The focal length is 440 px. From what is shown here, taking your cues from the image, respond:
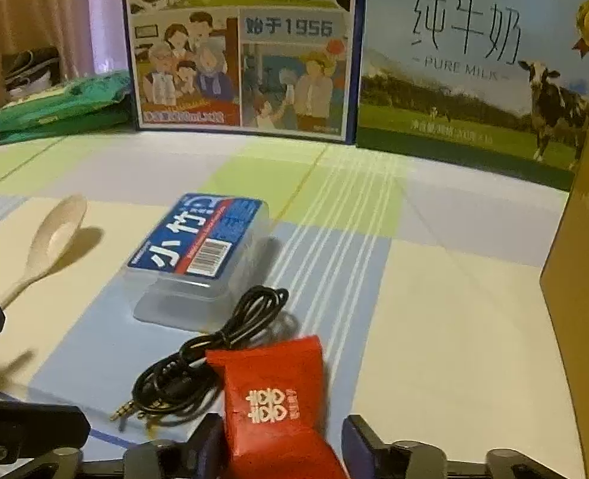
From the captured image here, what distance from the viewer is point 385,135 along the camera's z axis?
0.390 m

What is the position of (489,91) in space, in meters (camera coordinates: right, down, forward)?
(0.165, -0.133, 0.343)

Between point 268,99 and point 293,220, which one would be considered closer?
point 293,220

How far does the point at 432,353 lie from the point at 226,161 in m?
0.243

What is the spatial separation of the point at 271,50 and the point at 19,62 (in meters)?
1.233

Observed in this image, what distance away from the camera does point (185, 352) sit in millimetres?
176

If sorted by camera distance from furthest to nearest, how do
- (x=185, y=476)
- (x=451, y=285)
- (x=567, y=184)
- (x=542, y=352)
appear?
(x=567, y=184) > (x=451, y=285) > (x=542, y=352) > (x=185, y=476)

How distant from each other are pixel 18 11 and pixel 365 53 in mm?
1647

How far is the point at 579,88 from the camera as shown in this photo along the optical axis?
313 millimetres

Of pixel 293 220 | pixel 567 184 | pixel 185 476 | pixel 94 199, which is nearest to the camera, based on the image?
pixel 185 476

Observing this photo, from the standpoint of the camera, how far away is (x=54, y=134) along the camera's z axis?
1.465 ft

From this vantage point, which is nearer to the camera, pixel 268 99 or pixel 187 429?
pixel 187 429

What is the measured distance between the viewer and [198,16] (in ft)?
1.203

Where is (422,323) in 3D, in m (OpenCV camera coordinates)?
(0.065, 0.041, 0.215)

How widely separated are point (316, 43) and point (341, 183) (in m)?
0.133

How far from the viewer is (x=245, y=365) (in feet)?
0.536

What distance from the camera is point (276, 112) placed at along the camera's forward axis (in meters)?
0.405

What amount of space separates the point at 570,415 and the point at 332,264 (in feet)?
0.499

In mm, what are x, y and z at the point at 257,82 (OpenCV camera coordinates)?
(-33, -146, 393)

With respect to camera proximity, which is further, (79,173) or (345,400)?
(79,173)

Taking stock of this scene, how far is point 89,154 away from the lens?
0.398 m

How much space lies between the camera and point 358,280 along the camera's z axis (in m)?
0.243

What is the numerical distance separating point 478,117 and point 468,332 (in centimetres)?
22.5
